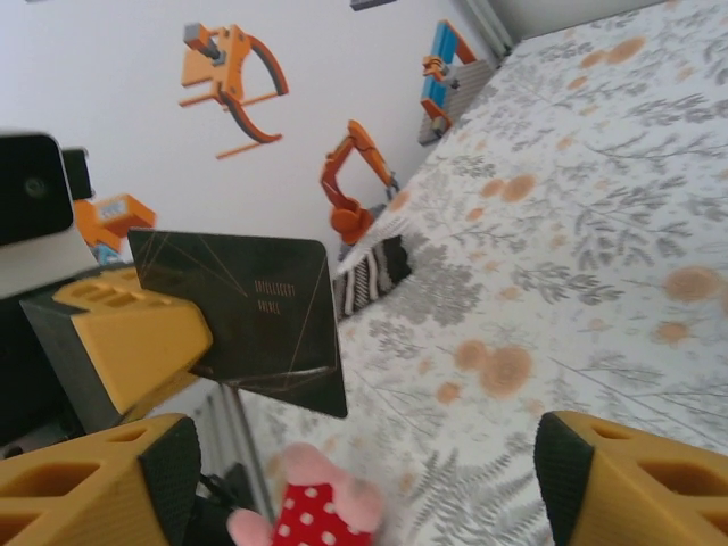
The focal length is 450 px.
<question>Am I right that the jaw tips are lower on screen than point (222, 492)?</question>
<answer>no</answer>
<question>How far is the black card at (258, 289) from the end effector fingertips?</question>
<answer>~5.6cm</answer>
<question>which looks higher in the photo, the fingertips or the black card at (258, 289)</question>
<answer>the black card at (258, 289)</answer>
